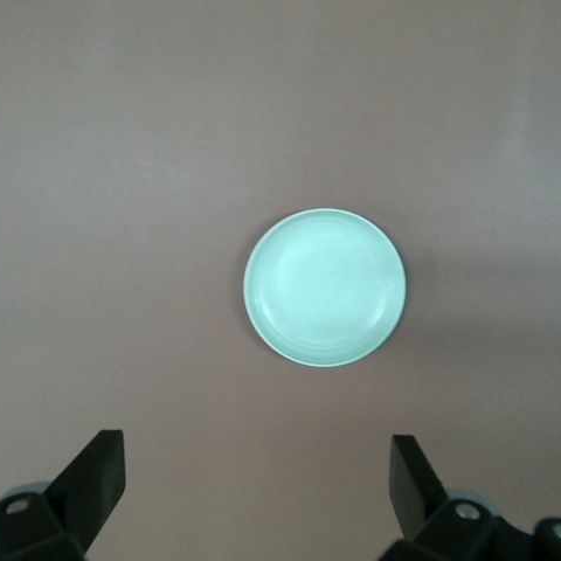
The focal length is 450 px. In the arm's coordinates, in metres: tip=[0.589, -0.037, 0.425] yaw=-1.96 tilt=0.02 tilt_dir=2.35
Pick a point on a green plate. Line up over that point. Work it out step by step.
Green plate: pixel (325, 286)
Going straight down, the gripper lands at: (281, 297)
Gap right in the picture ≈ 0.057 m
Gap up in the picture ≈ 0.012 m
Picture right, in the arm's axes = (cos(yaw), sin(yaw)) = (cos(-1.96), sin(-1.96)) = (-0.379, -0.925)
Picture up, in the arm's axes = (-sin(yaw), cos(yaw)) = (0.925, -0.379)
Move = gap right × picture right + gap up × picture up = 0.057 × (-0.379, -0.925) + 0.012 × (0.925, -0.379) = (-0.011, -0.057) m
Goal = tip + move = (0.589, -0.037) + (-0.011, -0.057) = (0.578, -0.094) m
Length of the move = √((-0.011)² + (-0.057)²) = 0.058 m
Already lined up (within 0.02 m)? 0.058 ≥ 0.02, so no
